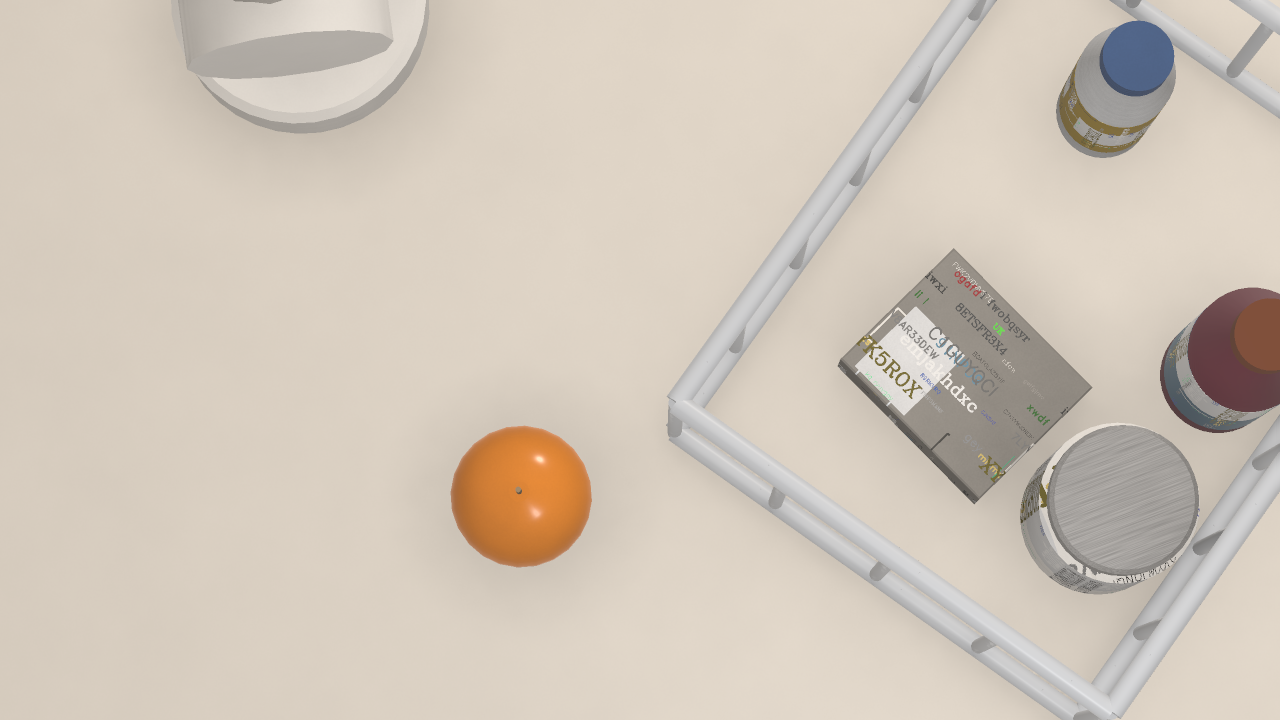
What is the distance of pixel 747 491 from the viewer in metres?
1.77

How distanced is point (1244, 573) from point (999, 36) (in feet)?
0.87

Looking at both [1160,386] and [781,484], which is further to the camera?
[1160,386]

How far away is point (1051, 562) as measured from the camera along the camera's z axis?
5.640ft

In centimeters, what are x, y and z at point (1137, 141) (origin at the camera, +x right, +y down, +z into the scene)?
(22.3, -9.8, 178.0)

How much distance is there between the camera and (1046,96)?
1798 millimetres

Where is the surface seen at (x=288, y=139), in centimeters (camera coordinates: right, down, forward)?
(-15.9, -10.0, 179.7)

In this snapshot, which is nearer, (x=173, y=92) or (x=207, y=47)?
(x=207, y=47)

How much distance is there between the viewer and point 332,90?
5.787 ft

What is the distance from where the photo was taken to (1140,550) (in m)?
1.66

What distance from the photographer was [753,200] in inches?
70.58

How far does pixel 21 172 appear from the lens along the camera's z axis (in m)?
1.80

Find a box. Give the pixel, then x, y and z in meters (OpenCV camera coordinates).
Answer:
(964, 376), at (0.143, 0.007, 1.752)

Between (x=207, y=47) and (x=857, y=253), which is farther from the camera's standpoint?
(x=857, y=253)

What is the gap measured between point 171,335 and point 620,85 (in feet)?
0.76

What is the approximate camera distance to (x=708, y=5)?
1803mm

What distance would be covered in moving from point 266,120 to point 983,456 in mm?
352

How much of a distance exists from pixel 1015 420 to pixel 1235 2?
0.698ft
